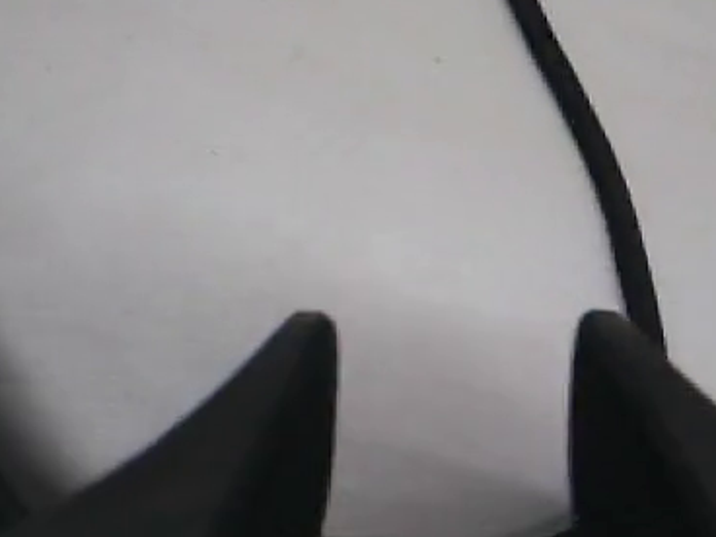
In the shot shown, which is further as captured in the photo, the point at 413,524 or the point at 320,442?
the point at 413,524

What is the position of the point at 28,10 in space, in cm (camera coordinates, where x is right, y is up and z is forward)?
(-8.1, 6.3, 23.7)

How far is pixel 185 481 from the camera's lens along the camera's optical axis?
0.261 feet

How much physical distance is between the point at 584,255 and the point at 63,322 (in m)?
0.119

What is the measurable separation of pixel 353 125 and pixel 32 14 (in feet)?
0.274

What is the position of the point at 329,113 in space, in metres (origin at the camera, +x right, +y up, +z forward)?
(-0.007, 0.037, 0.230)

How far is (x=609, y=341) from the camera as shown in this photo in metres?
0.107

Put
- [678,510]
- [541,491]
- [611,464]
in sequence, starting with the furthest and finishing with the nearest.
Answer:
[541,491], [611,464], [678,510]

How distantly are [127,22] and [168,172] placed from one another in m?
0.040

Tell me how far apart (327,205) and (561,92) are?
0.062 m

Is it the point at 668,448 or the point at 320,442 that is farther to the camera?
the point at 320,442

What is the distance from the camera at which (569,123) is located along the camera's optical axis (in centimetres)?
22.7

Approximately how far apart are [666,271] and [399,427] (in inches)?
2.80

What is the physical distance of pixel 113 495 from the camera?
7.8cm

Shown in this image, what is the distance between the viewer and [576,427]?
119 mm

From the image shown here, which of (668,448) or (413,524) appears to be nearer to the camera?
(668,448)

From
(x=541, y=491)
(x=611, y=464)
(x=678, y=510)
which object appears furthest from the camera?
(x=541, y=491)

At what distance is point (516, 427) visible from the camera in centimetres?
21.6

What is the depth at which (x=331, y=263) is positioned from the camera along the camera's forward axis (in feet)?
0.734

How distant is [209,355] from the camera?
8.71 inches

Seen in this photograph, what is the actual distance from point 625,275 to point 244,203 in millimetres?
90

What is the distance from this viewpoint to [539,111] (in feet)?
0.749

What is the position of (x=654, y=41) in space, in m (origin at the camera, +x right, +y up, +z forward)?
(0.074, 0.056, 0.231)
